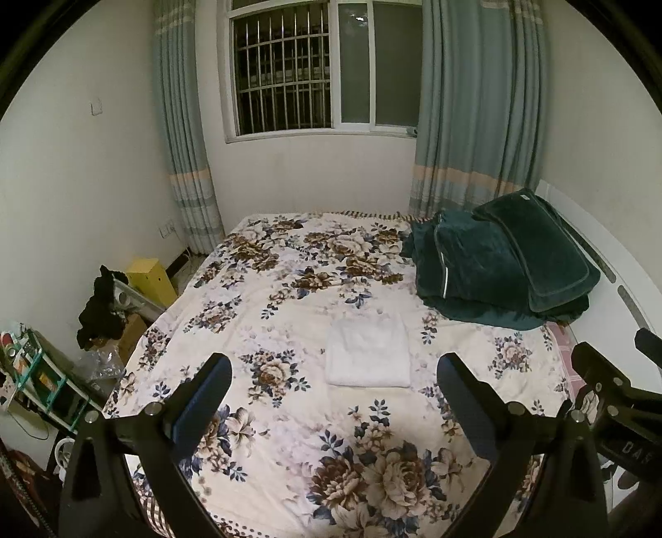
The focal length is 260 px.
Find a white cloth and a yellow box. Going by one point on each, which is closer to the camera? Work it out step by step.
White cloth: pixel (367, 352), depth ≈ 75.2 cm
Yellow box: pixel (151, 277), depth ≈ 143.6 cm
Compare the depths: 75.2 < 143.6
Closer to the camera: white cloth
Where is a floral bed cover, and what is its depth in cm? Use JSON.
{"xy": [290, 282], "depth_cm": 108.3}
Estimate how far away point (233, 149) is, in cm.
166.1
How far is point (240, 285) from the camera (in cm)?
107.5
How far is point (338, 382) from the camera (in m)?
0.71
